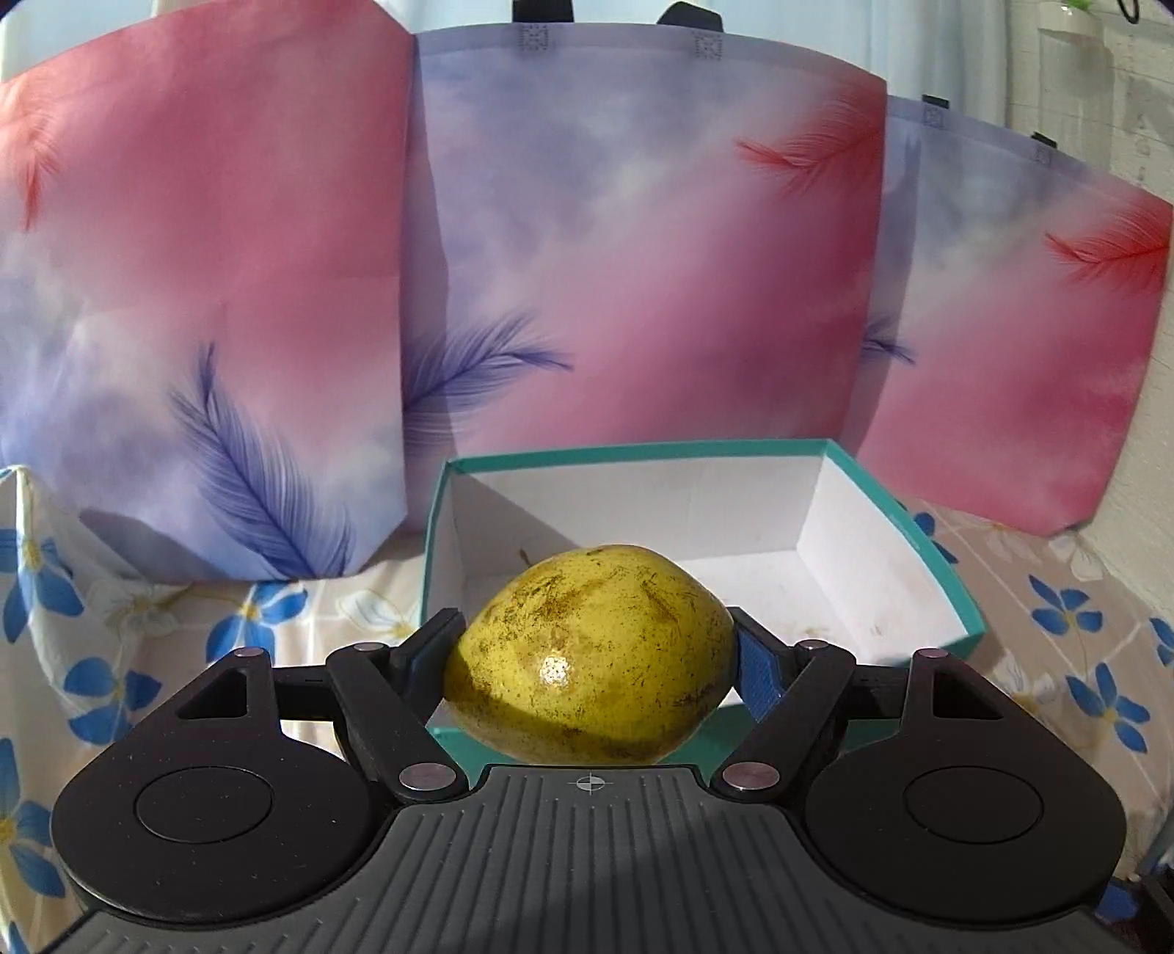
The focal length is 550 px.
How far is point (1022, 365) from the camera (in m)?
0.407
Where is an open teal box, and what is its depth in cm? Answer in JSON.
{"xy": [946, 587], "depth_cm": 26.5}
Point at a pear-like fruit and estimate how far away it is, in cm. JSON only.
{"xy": [588, 652], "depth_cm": 10.6}
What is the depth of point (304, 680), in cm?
8.5
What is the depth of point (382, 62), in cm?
26.8
